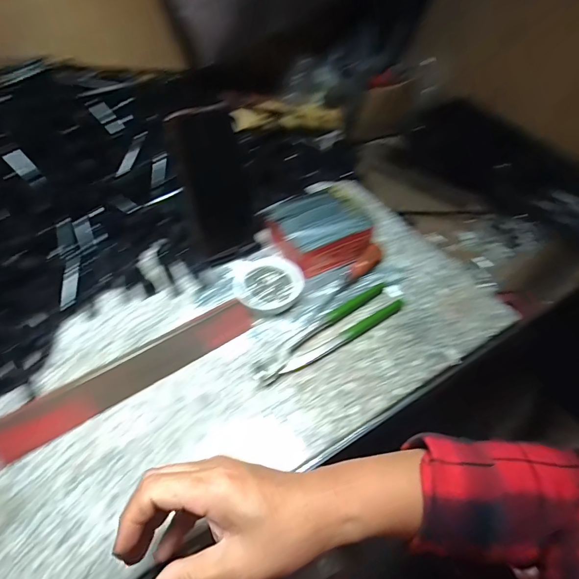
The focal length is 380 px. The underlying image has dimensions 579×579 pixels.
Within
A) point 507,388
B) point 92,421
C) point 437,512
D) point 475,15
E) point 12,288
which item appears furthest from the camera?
point 507,388

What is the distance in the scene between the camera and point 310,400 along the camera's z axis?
39.1 cm

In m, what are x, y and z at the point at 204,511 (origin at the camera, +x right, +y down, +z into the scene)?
(-0.049, 0.129, 0.223)

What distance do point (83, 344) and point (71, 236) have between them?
0.463ft

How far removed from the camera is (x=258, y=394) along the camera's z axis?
388mm

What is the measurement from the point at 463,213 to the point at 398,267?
20.0 cm

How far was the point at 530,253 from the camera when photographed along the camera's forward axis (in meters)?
0.615

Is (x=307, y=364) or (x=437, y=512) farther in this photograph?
(x=307, y=364)

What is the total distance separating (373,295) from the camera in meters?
0.489

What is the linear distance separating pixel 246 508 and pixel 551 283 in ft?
1.973

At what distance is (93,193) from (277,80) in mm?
385

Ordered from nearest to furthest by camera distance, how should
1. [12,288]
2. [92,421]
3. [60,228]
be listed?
[92,421]
[12,288]
[60,228]

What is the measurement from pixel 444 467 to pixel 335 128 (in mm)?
642

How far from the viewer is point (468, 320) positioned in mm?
469

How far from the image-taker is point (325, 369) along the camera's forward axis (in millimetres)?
410

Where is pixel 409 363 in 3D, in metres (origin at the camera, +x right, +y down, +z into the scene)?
(0.132, 0.082, 0.423)

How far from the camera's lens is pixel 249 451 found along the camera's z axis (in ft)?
1.174

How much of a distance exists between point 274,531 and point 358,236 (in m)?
0.375

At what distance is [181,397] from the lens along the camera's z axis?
386 mm

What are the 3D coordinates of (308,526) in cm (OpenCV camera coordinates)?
(1.2, 14.1, 23.0)

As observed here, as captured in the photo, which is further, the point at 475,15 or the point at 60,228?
the point at 475,15

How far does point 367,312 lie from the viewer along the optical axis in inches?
18.33

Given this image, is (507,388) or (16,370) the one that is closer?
(16,370)
